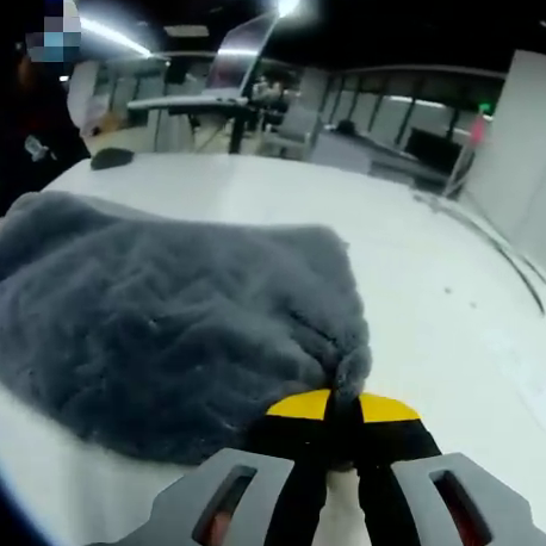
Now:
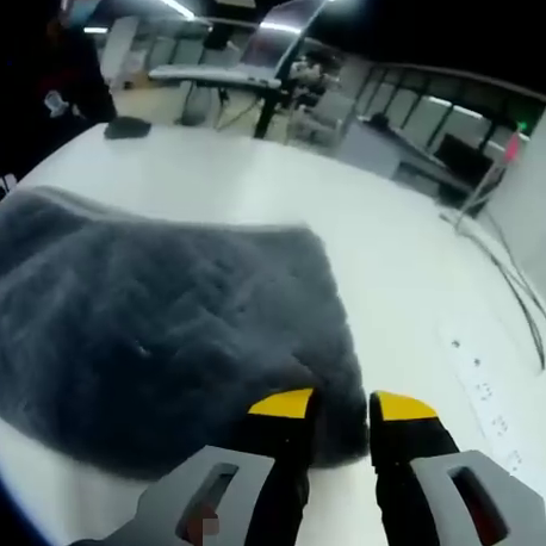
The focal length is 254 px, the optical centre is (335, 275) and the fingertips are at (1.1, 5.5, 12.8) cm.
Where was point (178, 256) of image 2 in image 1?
[195, 247]
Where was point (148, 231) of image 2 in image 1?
[169, 226]
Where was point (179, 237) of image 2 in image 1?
[198, 231]
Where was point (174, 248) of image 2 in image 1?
[192, 240]
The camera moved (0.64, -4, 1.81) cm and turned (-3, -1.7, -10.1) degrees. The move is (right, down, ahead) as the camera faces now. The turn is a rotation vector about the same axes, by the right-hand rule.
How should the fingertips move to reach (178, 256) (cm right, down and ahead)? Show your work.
Same point in image 1: (195, 247)
Lens distortion: too large to triangulate
Depth by eye ≈ 13.7 cm
Right of the camera ≈ -9.9 cm
Down from the camera ≈ -1.2 cm
From the fingertips = (right, down, depth) − fingertips = (-9.9, -1.2, 13.7) − (1.1, 5.5, 12.8) = (-11.0, -6.7, 0.9) cm
Between the fingers? no
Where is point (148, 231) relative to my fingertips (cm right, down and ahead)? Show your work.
Same point in image 1: (169, 226)
Lens distortion: too large to triangulate
Depth by eye ≈ 13.6 cm
Right of the camera ≈ -12.7 cm
Down from the camera ≈ -3.0 cm
From the fingertips = (right, down, depth) − fingertips = (-12.7, -3.0, 13.6) − (1.1, 5.5, 12.8) = (-13.8, -8.5, 0.8) cm
Between the fingers? no
